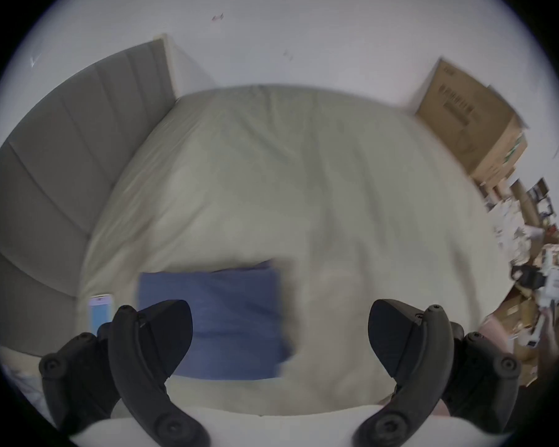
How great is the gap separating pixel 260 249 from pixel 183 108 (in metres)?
0.705

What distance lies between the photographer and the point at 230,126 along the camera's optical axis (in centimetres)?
47.8

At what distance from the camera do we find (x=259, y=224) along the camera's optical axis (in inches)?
12.56

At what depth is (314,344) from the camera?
0.733 ft

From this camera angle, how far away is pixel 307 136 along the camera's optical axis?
0.469 m

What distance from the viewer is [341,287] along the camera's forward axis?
10.65 inches

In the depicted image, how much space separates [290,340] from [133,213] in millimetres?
412

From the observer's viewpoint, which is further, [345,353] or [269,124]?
[269,124]

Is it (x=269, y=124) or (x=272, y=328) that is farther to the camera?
(x=269, y=124)

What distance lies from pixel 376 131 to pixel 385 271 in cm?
53.1

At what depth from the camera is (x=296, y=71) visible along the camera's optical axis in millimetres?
661

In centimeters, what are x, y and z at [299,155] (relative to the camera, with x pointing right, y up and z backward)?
(5.1, 17.1, -42.0)

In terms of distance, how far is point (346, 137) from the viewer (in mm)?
486

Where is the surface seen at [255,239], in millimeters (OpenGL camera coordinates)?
(-41, -28, -304)

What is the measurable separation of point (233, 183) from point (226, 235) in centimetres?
12.3

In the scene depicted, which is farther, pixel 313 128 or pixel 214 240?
pixel 313 128

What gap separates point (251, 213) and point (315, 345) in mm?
253

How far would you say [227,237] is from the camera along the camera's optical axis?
30.2 cm

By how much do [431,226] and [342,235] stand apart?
28.2cm

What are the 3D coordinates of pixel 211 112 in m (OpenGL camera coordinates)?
(-0.252, 0.408, -0.533)

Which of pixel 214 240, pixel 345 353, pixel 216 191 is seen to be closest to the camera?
pixel 345 353

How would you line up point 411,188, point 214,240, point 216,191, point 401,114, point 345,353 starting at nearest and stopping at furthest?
1. point 345,353
2. point 214,240
3. point 216,191
4. point 411,188
5. point 401,114

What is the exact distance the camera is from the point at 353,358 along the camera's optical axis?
0.692 ft
